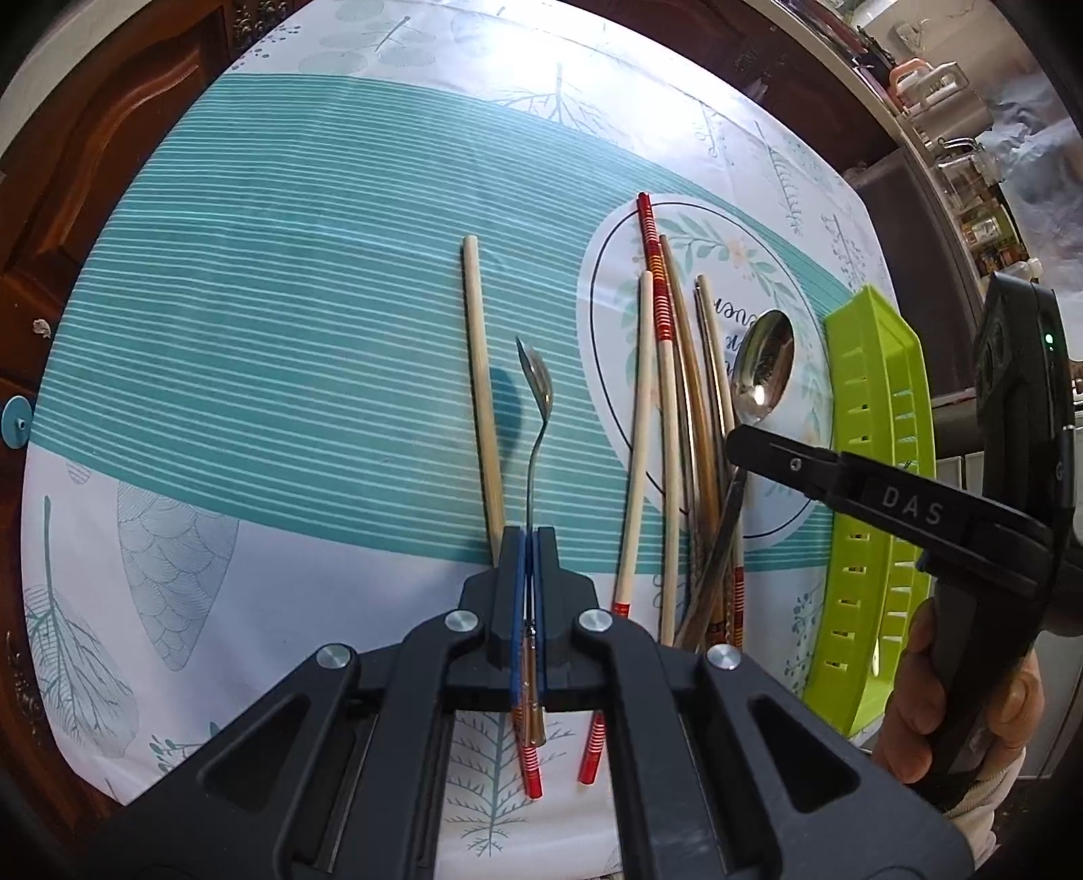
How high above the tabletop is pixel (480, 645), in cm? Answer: 6.5 cm
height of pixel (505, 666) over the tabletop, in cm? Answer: 7.1 cm
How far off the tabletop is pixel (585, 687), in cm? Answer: 8.0 cm
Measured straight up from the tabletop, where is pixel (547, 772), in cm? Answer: 0.0 cm
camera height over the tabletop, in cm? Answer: 14.7 cm
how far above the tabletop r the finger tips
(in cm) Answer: 1.9 cm
